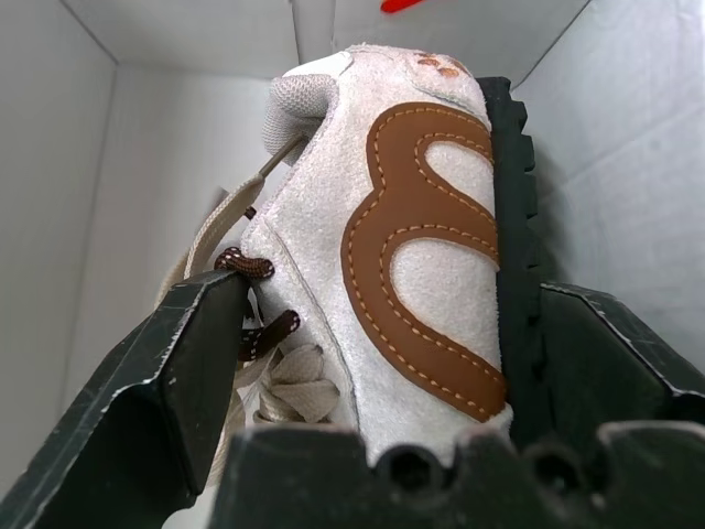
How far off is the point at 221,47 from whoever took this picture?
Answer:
Close to 19.2 cm.
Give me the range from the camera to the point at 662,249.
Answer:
It's roughly 10.1 cm from the lens.
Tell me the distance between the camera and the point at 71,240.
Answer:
The point at 71,240 sits about 19.0 cm away.
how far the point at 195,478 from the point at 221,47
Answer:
Somewhere around 18.3 cm.
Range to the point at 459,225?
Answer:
Close to 9.4 cm.
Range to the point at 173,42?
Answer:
The point at 173,42 sits about 19.6 cm away.
